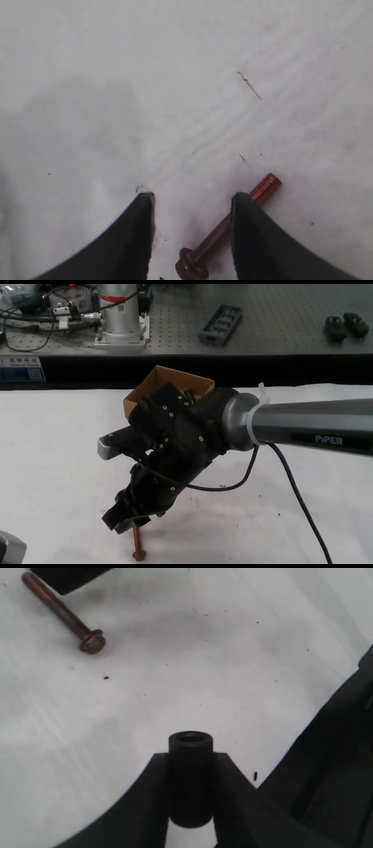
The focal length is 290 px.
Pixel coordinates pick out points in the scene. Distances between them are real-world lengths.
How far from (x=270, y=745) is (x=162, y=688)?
0.379ft

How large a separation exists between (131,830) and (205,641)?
233 millimetres

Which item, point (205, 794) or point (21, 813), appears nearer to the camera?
point (205, 794)

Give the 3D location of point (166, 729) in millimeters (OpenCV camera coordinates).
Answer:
(-15, 26, 214)

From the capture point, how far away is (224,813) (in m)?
0.090

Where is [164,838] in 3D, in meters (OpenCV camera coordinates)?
(-0.008, 0.051, 0.103)

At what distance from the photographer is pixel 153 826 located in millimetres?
73

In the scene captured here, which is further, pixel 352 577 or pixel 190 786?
pixel 352 577

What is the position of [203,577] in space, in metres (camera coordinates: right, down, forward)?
(0.019, -0.133, 0.327)

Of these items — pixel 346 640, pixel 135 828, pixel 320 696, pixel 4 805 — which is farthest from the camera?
pixel 346 640

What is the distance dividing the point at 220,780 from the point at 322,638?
38.6cm

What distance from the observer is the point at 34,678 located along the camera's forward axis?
18.1 centimetres

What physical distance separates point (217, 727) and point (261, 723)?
5.5 cm

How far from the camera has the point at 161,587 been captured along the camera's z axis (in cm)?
28.2

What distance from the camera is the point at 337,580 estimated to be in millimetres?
552

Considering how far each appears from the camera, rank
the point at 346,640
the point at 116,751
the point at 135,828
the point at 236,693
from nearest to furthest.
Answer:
the point at 135,828
the point at 116,751
the point at 236,693
the point at 346,640

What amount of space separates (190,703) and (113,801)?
3.83 inches

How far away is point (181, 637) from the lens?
0.873ft

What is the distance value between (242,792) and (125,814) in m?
0.034

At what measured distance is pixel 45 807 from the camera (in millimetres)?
155

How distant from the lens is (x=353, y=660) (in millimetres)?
437

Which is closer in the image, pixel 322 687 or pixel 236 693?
pixel 236 693

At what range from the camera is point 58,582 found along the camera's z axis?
0.525 feet
